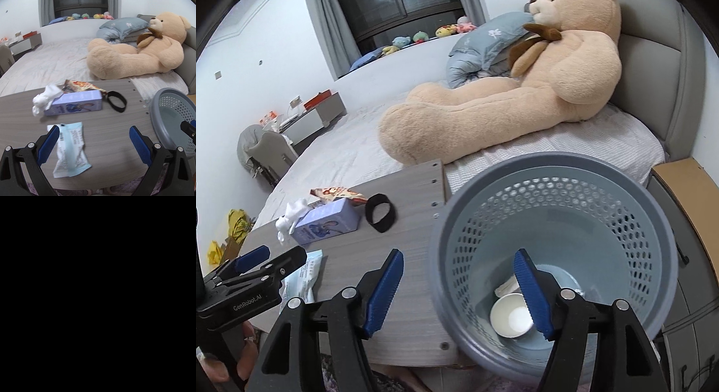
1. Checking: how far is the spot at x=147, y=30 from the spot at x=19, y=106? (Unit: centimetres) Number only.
135.2
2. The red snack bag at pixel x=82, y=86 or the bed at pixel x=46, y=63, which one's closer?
red snack bag
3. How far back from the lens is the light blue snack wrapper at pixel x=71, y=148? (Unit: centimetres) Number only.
13.9
